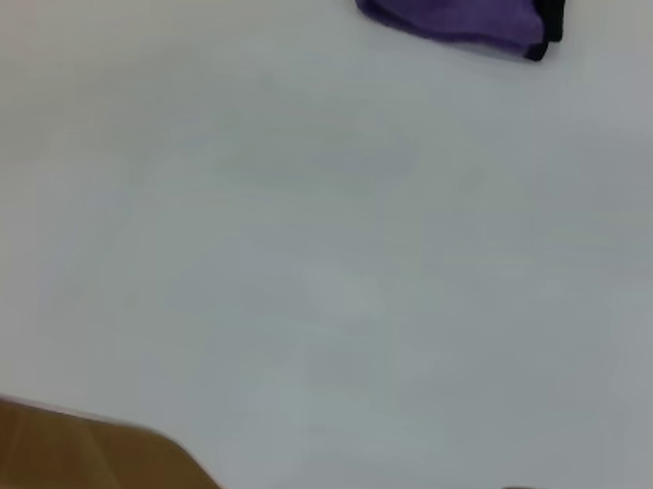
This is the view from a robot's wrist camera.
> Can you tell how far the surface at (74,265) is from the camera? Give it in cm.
48.0 cm or so.
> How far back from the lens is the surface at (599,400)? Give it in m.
The surface at (599,400) sits about 0.445 m away.
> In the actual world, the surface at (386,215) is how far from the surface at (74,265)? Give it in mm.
My estimate is 156 mm.
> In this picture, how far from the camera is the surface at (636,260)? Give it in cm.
Approximately 46.4 cm.
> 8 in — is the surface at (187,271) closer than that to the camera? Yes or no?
no
